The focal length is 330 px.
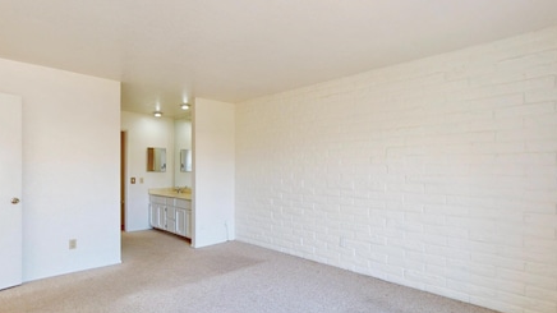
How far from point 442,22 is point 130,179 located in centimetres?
612

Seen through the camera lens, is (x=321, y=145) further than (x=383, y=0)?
Yes

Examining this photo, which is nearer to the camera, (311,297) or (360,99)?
(311,297)

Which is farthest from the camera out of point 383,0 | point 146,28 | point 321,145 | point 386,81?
point 321,145

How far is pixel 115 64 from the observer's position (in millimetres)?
3676

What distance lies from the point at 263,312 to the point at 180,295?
933 millimetres

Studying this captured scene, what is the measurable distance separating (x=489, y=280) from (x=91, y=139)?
4.75 meters

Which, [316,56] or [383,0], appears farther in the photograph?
[316,56]

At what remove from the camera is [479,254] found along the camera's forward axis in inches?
120

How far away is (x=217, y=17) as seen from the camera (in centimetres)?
256

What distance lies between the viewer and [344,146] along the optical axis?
4.24m

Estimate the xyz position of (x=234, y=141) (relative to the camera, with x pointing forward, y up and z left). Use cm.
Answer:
(585, 27, 79)

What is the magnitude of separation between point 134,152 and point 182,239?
2.21 meters

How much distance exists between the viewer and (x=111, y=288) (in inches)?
136

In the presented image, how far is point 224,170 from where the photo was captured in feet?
18.6

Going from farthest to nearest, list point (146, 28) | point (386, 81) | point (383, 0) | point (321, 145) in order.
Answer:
1. point (321, 145)
2. point (386, 81)
3. point (146, 28)
4. point (383, 0)

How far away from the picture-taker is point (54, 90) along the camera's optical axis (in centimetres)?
390

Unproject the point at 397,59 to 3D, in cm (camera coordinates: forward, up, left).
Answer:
(356, 104, -129)

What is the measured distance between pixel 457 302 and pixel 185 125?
20.0 ft

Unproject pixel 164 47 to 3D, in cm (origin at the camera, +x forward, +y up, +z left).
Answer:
(318, 104, 110)

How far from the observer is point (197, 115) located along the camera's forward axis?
210 inches

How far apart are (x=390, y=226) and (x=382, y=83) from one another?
1.67 metres

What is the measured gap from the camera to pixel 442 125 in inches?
132
